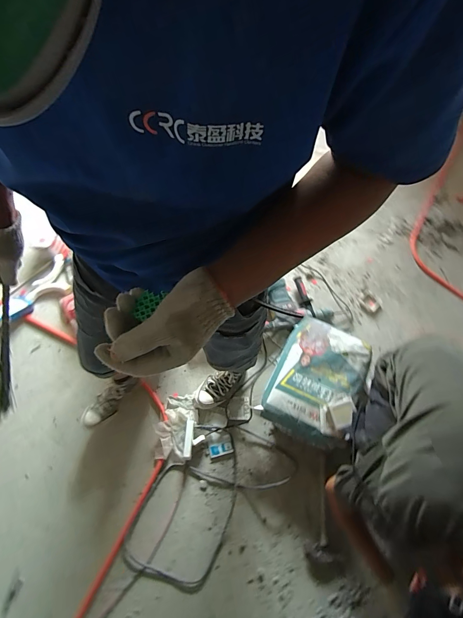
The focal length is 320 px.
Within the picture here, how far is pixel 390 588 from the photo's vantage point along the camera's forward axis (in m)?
0.882

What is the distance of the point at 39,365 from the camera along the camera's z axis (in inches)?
51.70

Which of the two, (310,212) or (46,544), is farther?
(46,544)

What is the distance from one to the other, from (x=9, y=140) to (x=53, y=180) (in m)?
0.045

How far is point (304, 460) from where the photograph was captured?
3.897ft

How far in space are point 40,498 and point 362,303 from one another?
5.051 ft

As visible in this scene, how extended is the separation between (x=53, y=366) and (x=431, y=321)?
169.7 cm

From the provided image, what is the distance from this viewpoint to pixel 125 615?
98.7 centimetres

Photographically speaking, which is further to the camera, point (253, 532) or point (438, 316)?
point (438, 316)

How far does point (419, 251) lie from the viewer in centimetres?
175.4

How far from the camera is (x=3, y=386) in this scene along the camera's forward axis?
60.5cm

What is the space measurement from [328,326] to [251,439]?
0.536 meters

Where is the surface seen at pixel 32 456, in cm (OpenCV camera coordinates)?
(-74.2, 54.9, 117.7)

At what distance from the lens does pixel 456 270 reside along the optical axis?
69.94 inches

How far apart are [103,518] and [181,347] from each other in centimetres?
109.7

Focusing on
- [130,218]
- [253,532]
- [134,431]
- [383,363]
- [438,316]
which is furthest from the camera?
[438,316]

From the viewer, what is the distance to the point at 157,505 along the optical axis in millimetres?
1108

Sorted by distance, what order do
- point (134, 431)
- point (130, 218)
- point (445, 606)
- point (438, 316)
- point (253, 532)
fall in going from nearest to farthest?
point (130, 218), point (445, 606), point (253, 532), point (134, 431), point (438, 316)

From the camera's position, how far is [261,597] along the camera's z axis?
98.5 cm

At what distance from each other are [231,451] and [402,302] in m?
1.079

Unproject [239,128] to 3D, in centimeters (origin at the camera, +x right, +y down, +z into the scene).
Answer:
(0.5, -11.5, 20.1)

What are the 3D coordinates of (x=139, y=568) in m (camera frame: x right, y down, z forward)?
(-0.303, 0.857, 1.044)

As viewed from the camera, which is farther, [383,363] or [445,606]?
[383,363]
